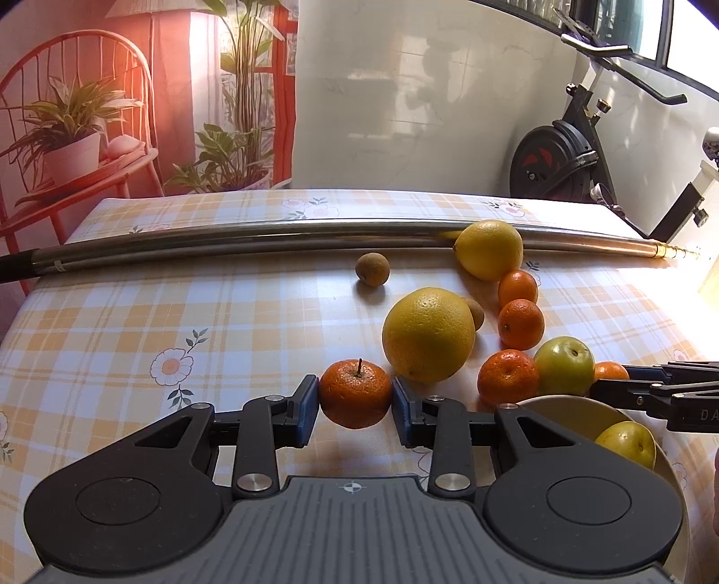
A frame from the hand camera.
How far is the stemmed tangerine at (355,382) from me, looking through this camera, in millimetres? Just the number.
140
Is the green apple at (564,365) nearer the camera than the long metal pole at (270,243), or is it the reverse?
green apple
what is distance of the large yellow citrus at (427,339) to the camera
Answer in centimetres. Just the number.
18
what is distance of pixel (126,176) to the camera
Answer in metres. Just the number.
0.61
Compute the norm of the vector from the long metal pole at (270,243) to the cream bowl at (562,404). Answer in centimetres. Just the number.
26
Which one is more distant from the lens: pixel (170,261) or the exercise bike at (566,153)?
exercise bike at (566,153)
